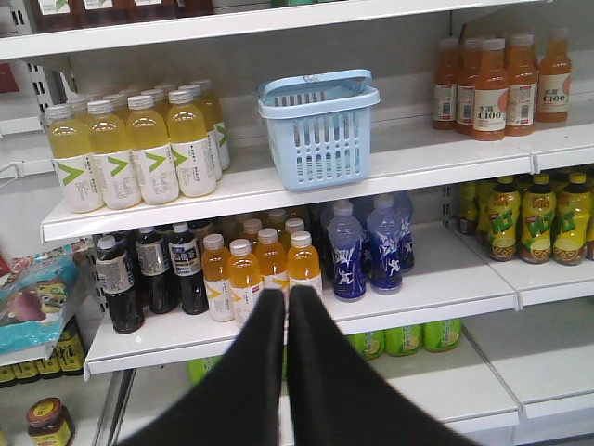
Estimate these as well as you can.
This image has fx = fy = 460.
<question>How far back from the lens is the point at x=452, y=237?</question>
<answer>41.0 inches</answer>
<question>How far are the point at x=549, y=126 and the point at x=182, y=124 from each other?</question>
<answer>30.3 inches</answer>
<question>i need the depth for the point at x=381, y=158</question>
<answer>36.2 inches</answer>
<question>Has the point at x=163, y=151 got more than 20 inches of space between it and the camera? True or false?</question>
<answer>true</answer>
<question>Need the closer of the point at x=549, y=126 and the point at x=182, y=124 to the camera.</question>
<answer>the point at x=182, y=124</answer>
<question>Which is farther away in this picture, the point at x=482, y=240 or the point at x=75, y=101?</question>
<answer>the point at x=482, y=240</answer>
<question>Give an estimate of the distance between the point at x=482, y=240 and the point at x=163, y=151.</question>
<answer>26.9 inches</answer>
